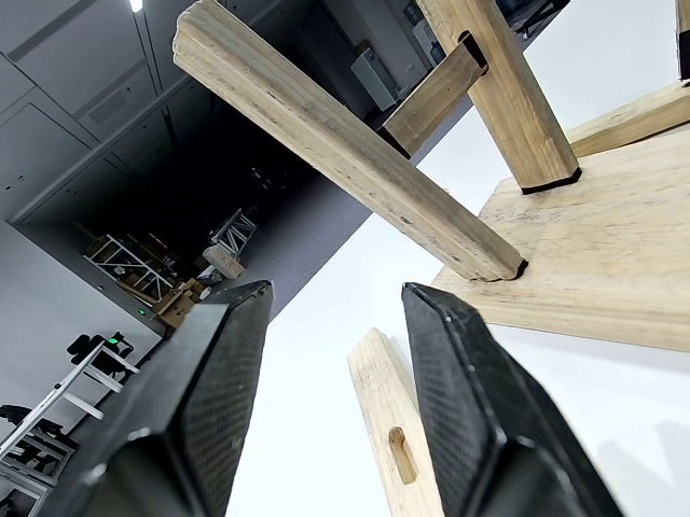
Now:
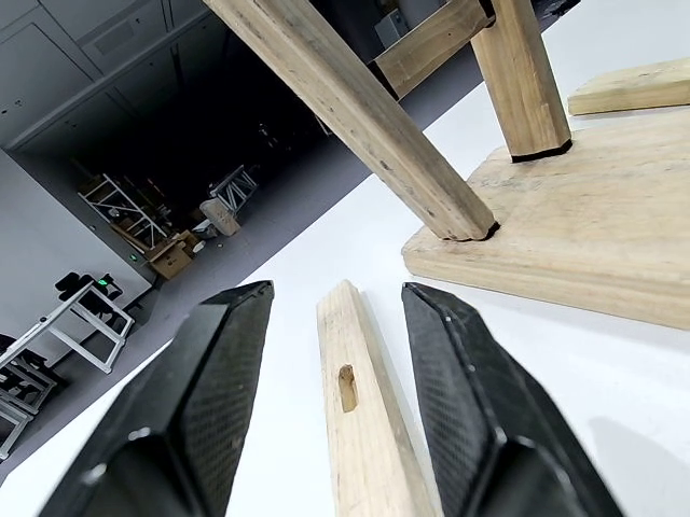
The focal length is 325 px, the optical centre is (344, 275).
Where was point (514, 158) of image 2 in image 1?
[524, 190]
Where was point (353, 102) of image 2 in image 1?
[371, 170]
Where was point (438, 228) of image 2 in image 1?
[464, 271]
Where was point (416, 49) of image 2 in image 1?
[420, 108]
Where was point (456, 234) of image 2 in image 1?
[485, 275]
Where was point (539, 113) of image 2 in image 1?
[544, 147]
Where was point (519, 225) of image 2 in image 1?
[548, 261]
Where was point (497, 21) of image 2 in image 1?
[490, 68]
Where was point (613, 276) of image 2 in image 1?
[665, 313]
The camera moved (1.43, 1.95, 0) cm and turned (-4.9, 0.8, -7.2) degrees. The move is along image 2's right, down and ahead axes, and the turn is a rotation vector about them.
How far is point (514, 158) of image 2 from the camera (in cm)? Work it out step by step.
In image 1: (524, 190)
Lens distortion: small
Without the rotation = (524, 190) rotated by (4.9, -0.8, 7.2) degrees = (533, 184)
Shift in y = 184 - 158 = 26 px
Pixels from centre = 184 - 275 = -91 px
Depth = (focal length * move down - pixels from centre * move ahead) / shift = (325 * 1.95 - (-91) * 0) / 26 = (633.75 - 0) / 26 = 633.75 / 26 = 24.4 cm
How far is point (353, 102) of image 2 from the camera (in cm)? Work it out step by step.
In image 1: (371, 170)
Lens distortion: small
Without the rotation = (371, 170) rotated by (4.9, -0.8, 7.2) degrees = (382, 143)
Shift in y = 143 - 102 = 41 px
Pixels from centre = 143 - 275 = -132 px
Depth = (focal length * move down - pixels from centre * move ahead) / shift = (325 * 1.95 - (-132) * 0) / 41 = (633.75 - 0) / 41 = 633.75 / 41 = 15.5 cm
